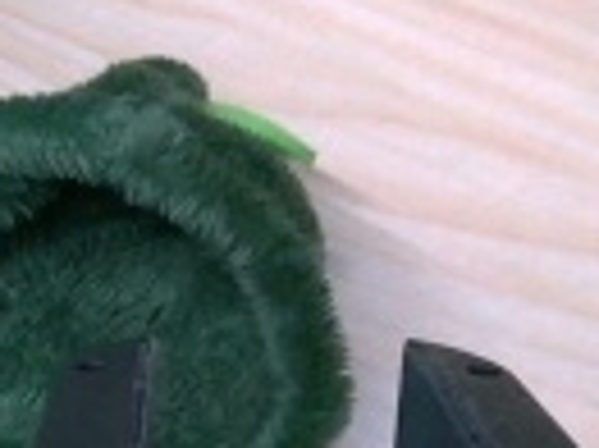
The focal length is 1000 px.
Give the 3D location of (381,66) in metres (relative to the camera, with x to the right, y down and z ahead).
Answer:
(0.017, -0.033, 0.223)

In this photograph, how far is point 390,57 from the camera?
0.225 meters

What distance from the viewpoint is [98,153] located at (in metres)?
0.126

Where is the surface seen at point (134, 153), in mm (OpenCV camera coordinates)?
(-21, -9, 124)

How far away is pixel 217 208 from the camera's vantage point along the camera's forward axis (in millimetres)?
122

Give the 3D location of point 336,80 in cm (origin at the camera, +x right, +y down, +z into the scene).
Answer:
(0.7, -3.0, 22.1)

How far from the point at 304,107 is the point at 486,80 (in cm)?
3.8

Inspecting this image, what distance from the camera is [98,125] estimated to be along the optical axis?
0.128 metres

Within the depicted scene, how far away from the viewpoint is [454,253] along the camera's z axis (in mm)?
192

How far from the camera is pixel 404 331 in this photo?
182 millimetres

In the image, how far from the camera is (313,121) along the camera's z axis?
0.214m

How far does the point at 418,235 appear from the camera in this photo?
195 millimetres

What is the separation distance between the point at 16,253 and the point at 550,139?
10.9cm

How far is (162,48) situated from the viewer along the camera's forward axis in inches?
9.07
